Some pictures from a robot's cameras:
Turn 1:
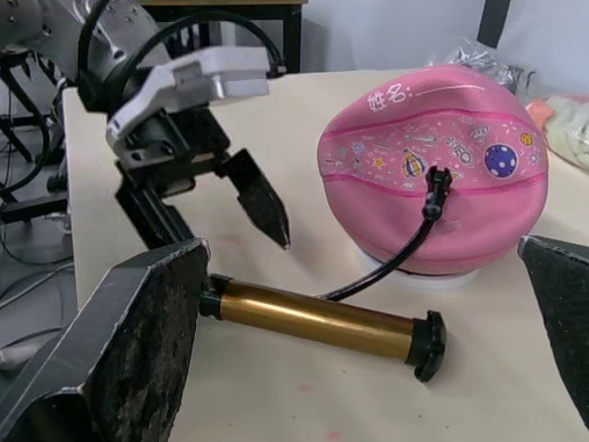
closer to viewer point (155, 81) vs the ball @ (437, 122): point (155, 81)
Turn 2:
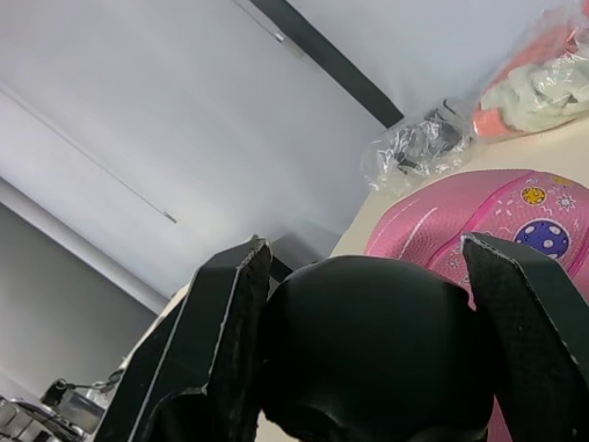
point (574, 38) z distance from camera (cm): 48.2
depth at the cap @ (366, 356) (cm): 7.0
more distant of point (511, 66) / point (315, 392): point (511, 66)
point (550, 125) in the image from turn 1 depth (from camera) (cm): 60.9
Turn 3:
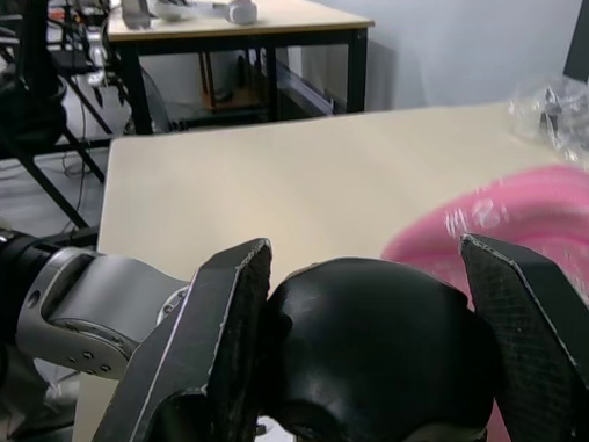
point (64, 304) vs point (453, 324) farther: point (64, 304)
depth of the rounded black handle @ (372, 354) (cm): 7.0
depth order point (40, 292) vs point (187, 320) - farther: point (40, 292)
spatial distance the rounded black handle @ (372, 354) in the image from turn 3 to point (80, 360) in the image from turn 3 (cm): 22.4
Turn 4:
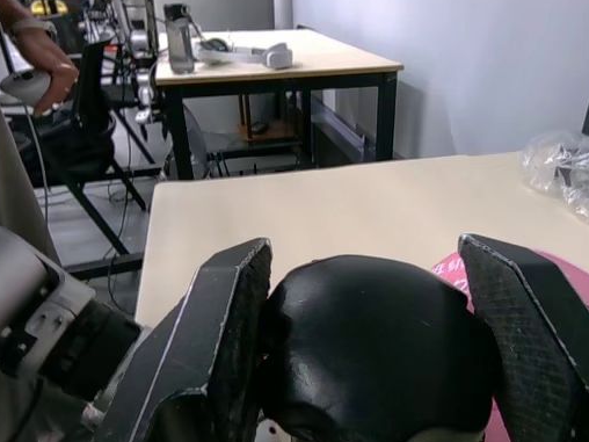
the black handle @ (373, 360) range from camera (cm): 6.9
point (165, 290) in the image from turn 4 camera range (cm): 52.5
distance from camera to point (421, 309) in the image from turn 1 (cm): 34.0
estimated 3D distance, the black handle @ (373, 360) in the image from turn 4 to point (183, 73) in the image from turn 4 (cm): 136.3
